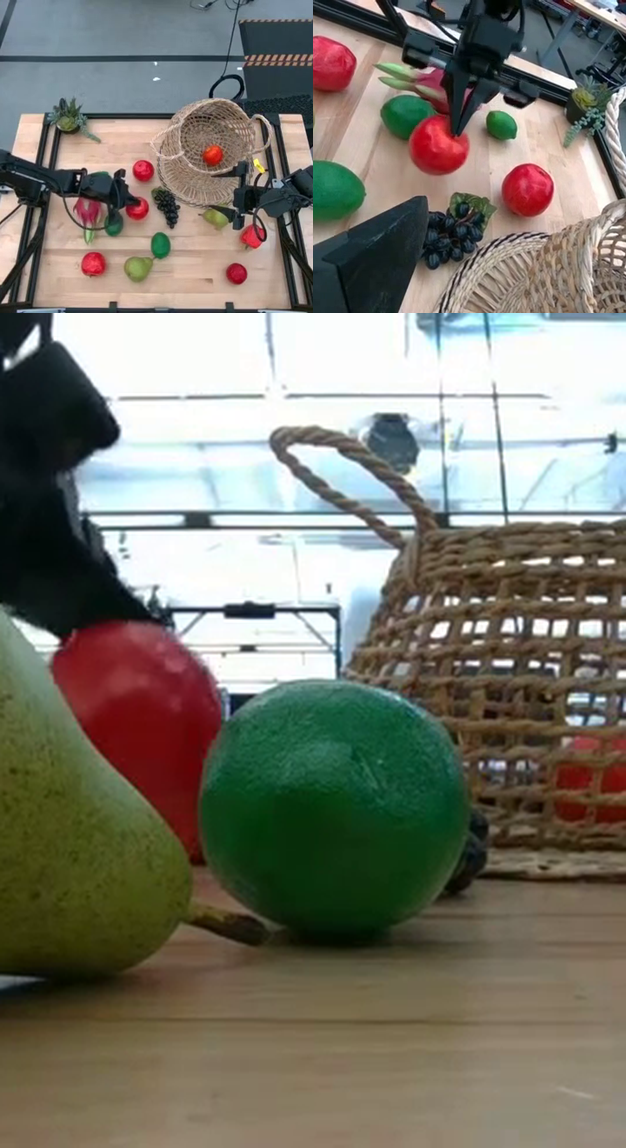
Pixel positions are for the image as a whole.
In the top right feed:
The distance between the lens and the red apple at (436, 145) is 35 centimetres.
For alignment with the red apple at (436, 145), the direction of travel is left.
